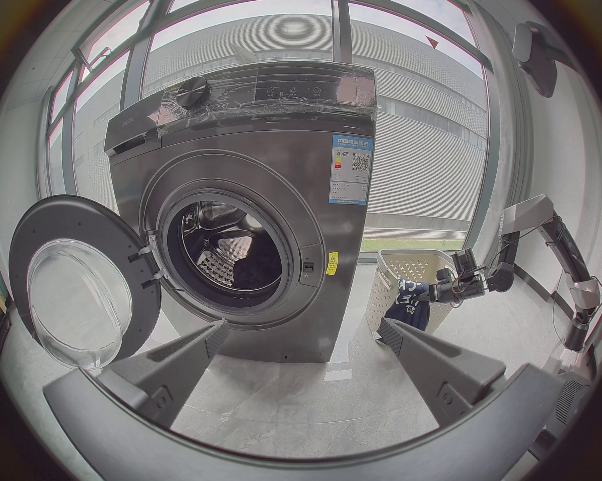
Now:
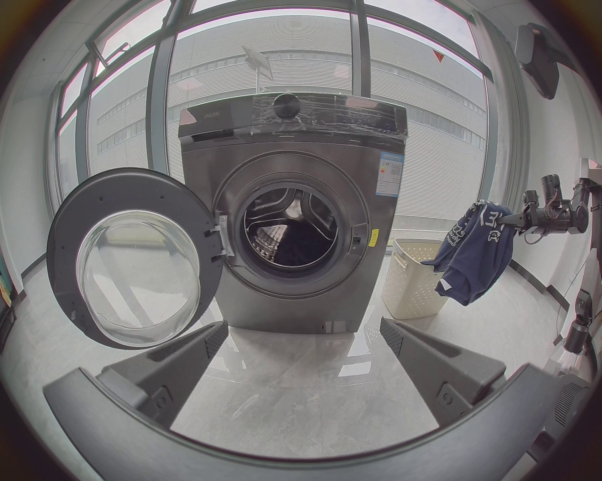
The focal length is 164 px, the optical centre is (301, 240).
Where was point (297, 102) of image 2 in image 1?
[205, 84]
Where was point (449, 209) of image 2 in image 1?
[448, 208]
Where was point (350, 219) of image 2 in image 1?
[295, 238]
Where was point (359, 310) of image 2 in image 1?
[327, 342]
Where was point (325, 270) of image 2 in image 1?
[272, 300]
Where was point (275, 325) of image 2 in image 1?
[234, 351]
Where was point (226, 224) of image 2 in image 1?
[156, 244]
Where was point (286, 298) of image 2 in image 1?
[235, 327]
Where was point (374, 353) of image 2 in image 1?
[347, 387]
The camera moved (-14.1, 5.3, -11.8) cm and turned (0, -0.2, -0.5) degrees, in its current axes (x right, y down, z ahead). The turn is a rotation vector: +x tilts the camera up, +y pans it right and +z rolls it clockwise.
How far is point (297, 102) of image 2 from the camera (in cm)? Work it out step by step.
Match in image 1: (205, 84)
Lens distortion: too large to triangulate
Depth by eye ≈ 29.3 cm
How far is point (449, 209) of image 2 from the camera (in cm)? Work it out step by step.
Match in image 1: (448, 208)
Lens distortion: too large to triangulate
Depth by eye ≈ 119.8 cm
